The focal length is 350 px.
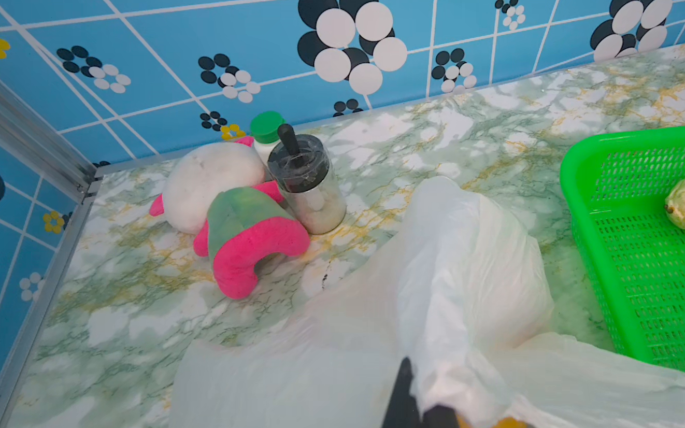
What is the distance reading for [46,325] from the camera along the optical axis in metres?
0.498

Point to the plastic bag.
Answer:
(469, 258)

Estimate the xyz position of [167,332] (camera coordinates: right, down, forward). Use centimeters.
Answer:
(-18.4, 11.8, 45.2)

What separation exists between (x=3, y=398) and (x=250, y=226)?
295mm

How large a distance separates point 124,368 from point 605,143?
1.851 feet

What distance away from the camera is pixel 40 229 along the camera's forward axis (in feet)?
1.986

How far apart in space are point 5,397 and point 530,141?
66.6cm

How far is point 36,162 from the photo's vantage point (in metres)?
0.604

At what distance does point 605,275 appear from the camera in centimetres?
26.4

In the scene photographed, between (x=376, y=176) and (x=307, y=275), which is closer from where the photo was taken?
(x=307, y=275)

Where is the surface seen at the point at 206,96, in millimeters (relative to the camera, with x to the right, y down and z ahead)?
(-198, -172, 570)

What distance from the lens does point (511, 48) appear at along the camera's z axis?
525 millimetres

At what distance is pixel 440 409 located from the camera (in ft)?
0.246

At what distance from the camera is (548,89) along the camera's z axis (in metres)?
0.507

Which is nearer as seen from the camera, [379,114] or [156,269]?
[156,269]

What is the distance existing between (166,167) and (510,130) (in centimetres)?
53.2

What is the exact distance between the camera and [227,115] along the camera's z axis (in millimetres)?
600

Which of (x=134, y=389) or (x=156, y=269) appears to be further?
(x=156, y=269)
